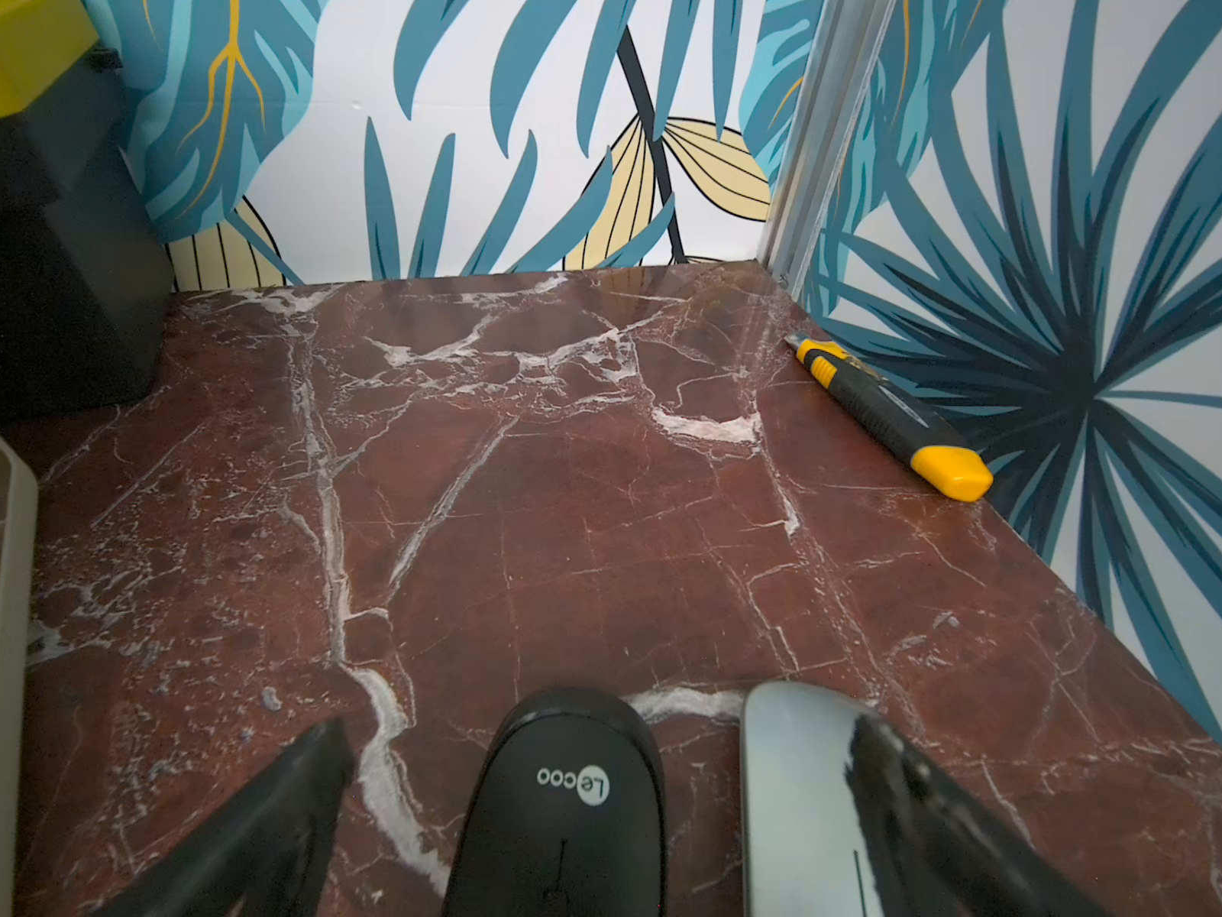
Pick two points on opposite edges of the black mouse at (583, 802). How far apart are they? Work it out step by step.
True span ≈ 5.5 cm
Opposite edges: (471, 802), (662, 802)
Span in pixels = 662 - 471 = 191 px
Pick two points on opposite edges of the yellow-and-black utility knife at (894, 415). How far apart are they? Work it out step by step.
True span ≈ 14.2 cm
Opposite edges: (803, 335), (983, 494)
Span in pixels = √((983 - 803)² + (494 - 335)²) = 240 px
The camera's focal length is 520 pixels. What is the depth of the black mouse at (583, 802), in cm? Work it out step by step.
Depth = focal length · true span / span in pixels = 520 · 5.5 / 191 = 15.0 cm
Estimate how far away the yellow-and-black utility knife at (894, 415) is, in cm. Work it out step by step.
Depth = focal length · true span / span in pixels = 520 · 14.2 / 240 = 30.8 cm
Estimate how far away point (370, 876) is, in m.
0.154
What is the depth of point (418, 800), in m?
0.168
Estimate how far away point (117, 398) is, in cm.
28.0
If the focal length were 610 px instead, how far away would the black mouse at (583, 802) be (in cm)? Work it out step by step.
Depth = focal length · true span / span in pixels = 610 · 5.5 / 191 = 17.6 cm
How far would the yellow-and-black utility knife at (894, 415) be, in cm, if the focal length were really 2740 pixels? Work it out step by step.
Depth = focal length · true span / span in pixels = 2740 · 14.2 / 240 = 162.1 cm
